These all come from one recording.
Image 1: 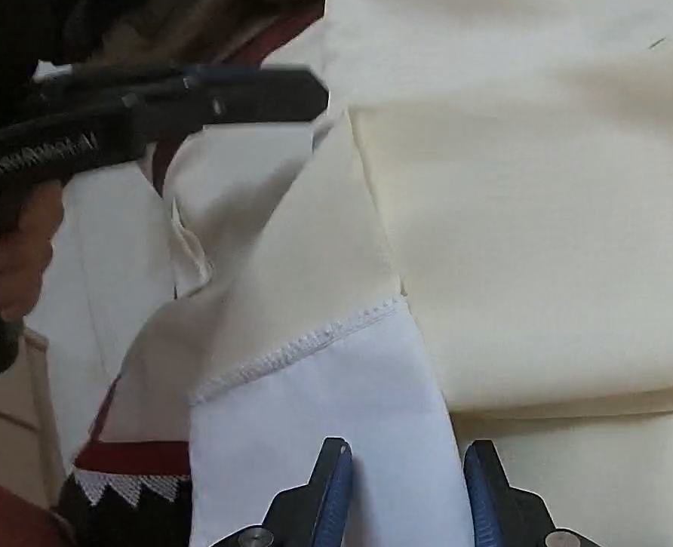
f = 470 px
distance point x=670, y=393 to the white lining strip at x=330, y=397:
89 mm
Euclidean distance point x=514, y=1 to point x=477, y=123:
107 mm
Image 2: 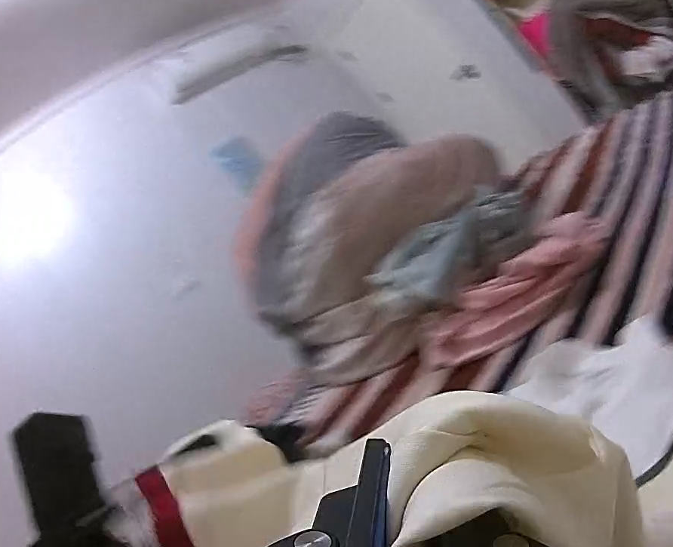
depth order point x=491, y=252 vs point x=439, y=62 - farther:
Point x=439, y=62
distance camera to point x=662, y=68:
1374 mm
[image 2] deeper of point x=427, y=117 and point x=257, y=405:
Point x=427, y=117
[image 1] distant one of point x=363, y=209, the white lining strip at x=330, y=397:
Point x=363, y=209
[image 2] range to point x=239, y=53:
3073 mm
